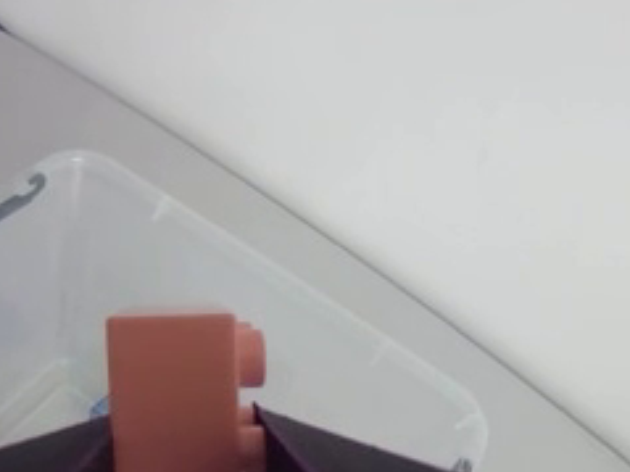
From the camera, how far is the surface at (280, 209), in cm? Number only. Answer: 64.3
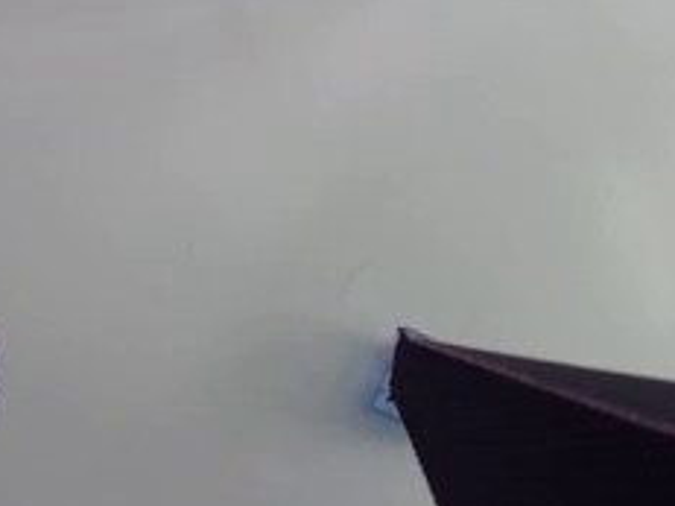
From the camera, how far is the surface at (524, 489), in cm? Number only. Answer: 8.4
